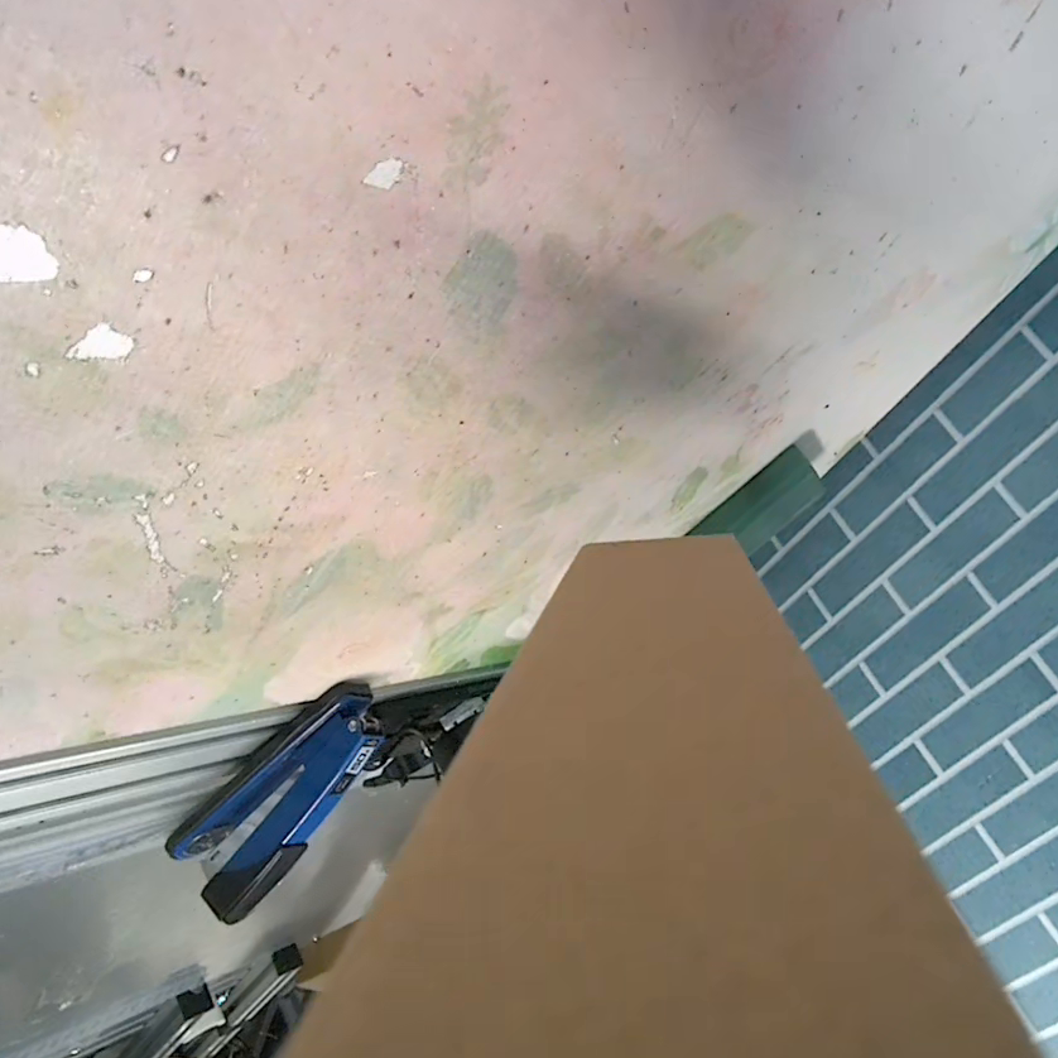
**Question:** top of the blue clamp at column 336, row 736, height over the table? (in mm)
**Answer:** ~60 mm

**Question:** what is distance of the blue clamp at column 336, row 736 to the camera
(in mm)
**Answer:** ~512 mm

